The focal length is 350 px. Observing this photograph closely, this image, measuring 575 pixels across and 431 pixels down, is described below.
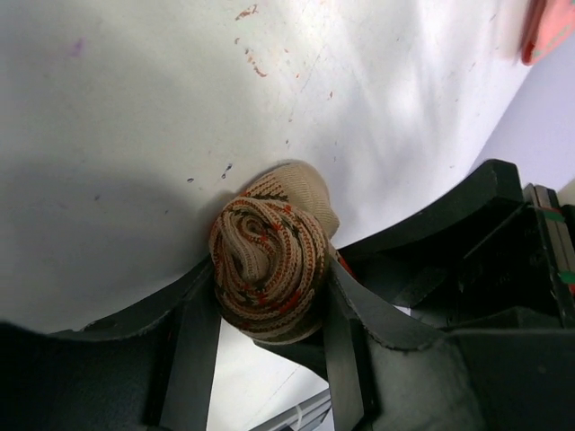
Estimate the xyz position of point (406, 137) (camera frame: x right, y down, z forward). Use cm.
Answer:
(8.8, -5.9, 25.6)

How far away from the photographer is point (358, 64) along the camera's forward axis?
164 millimetres

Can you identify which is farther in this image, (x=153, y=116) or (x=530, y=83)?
(x=530, y=83)

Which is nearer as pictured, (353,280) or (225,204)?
(353,280)

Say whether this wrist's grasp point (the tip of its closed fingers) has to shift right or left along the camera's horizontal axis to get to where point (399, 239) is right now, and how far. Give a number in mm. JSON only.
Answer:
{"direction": "right", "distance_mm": 54}

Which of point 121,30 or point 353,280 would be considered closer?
point 121,30

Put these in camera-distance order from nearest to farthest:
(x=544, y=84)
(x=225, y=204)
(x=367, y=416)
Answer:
(x=367, y=416), (x=225, y=204), (x=544, y=84)

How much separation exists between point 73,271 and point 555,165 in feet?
2.079

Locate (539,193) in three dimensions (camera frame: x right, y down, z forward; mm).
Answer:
(92, -9, 126)

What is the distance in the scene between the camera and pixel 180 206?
121 mm

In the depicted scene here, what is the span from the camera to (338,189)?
21.0cm

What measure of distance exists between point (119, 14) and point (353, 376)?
0.314ft

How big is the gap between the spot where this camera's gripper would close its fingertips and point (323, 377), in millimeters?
74

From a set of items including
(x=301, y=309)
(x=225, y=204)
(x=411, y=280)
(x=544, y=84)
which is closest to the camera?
(x=301, y=309)

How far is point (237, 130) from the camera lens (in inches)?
4.91

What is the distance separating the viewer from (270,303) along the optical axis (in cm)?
11.5

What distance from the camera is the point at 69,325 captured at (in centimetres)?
10.9

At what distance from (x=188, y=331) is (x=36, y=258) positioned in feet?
0.145

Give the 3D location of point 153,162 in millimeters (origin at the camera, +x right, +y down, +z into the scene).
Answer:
(-40, -16, 105)

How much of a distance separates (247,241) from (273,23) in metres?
0.072

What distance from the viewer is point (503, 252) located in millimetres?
125

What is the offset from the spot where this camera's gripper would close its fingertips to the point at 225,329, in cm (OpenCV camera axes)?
(-2.6, 4.2, 3.7)

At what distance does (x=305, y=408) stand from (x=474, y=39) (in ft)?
1.423

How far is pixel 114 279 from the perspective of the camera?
0.374ft

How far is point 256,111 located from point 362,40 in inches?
2.66

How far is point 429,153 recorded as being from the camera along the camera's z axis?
12.60 inches

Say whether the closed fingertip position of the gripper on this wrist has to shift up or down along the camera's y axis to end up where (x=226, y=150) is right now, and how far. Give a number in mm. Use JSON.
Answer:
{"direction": "up", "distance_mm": 42}
